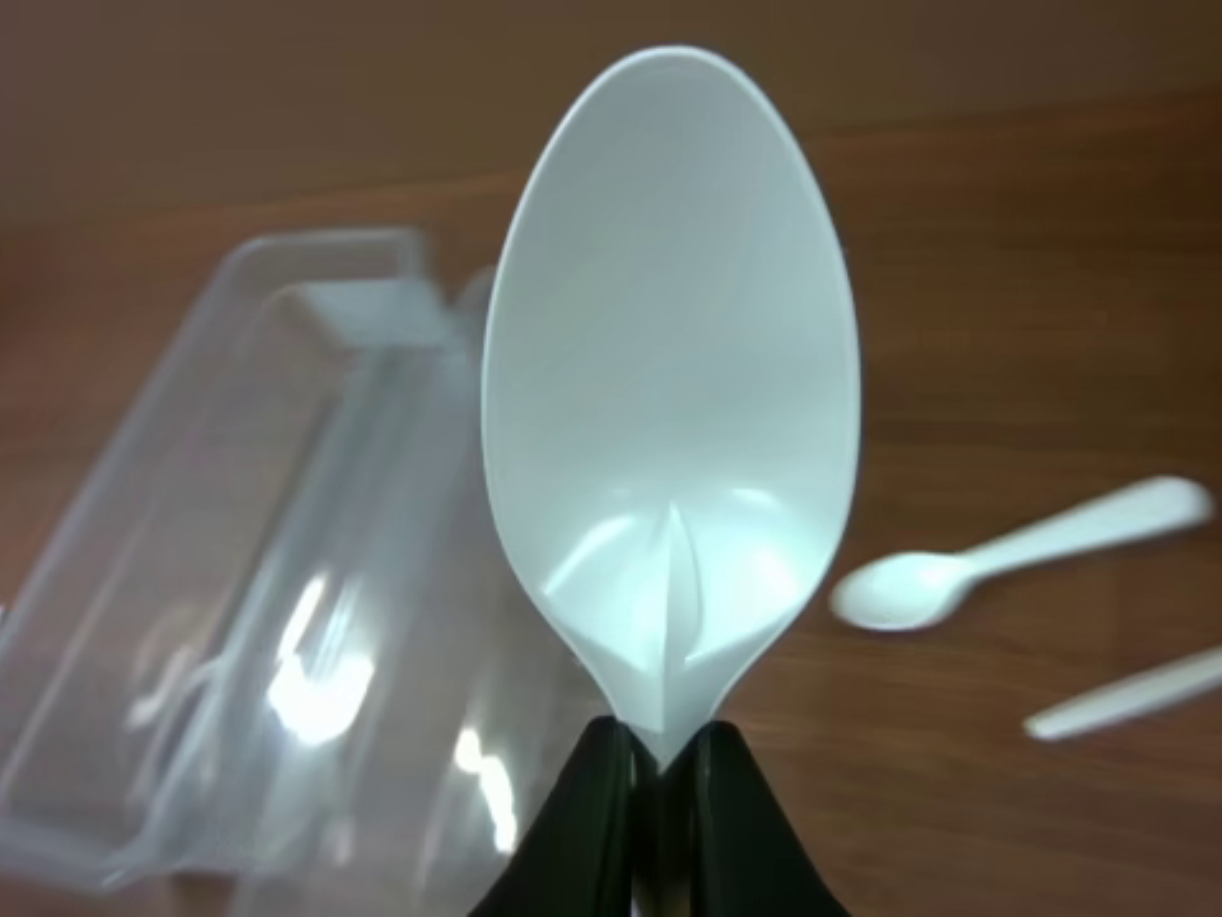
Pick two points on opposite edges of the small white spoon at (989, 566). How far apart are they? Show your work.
True span: about 16.4 cm
Edge pixels: (836, 612), (1210, 501)
Span in the image = sqrt((1210 - 836)^2 + (612 - 501)^2) = 390 px
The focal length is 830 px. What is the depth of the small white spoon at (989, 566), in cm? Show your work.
Depth = focal length * true span / span in the image = 830 * 16.4 / 390 = 34.9 cm
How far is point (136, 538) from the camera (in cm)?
50.0
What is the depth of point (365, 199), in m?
0.62
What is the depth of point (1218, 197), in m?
0.43
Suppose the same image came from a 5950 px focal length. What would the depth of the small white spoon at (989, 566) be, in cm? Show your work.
Depth = focal length * true span / span in the image = 5950 * 16.4 / 390 = 250.2 cm
